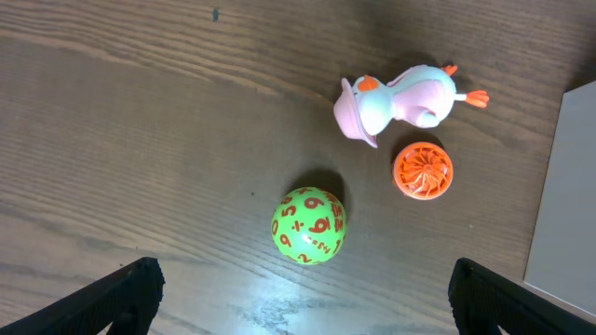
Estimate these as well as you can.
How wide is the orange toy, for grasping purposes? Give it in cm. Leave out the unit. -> 5.2
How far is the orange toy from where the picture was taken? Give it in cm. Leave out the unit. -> 26.9
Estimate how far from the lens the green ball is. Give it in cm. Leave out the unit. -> 23.5
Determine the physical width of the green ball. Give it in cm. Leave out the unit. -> 6.1
